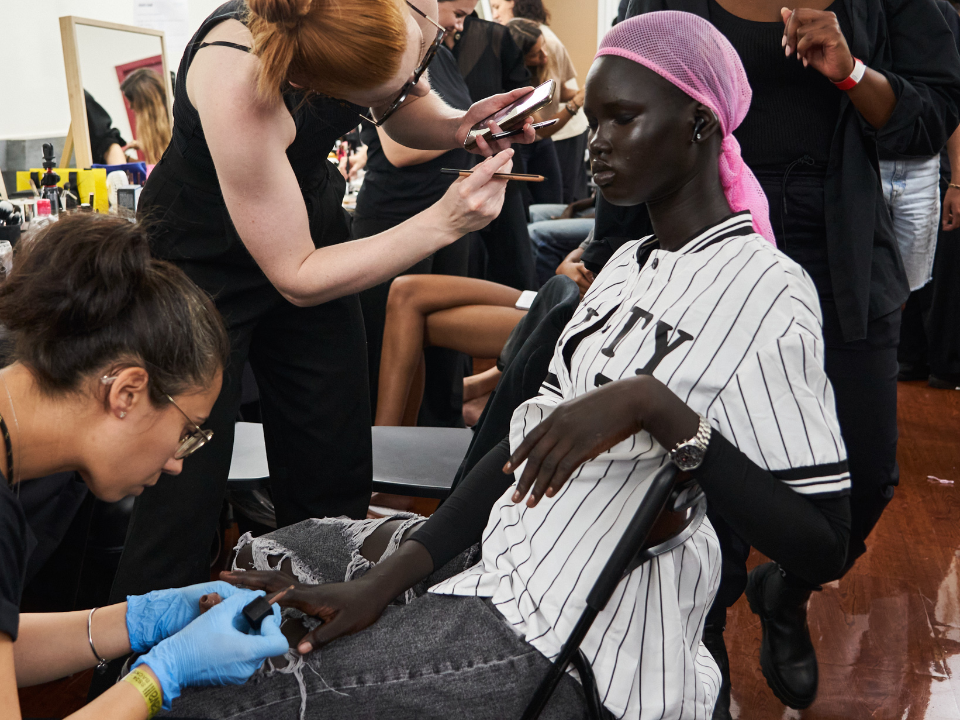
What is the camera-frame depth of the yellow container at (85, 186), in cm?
347.3
